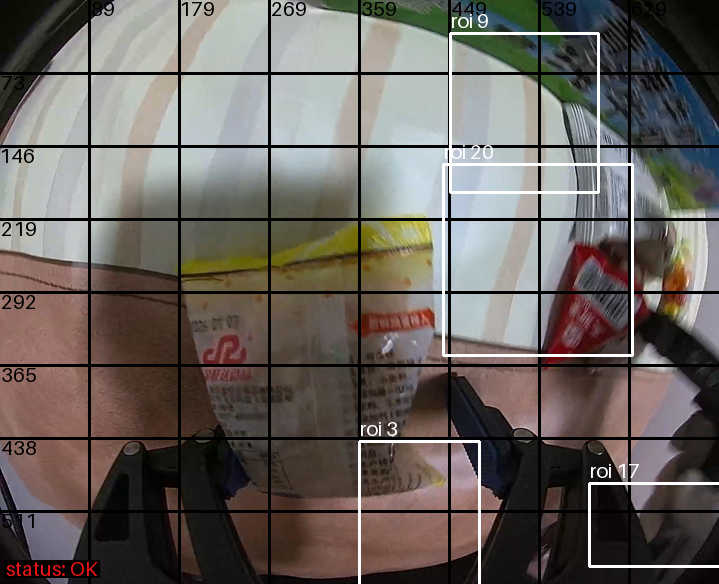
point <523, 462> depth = 0.056m
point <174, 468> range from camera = 0.057m
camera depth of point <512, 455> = 0.063m
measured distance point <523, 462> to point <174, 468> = 0.099m
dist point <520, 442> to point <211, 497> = 0.087m
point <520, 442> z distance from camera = 0.065m
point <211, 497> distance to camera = 0.049m
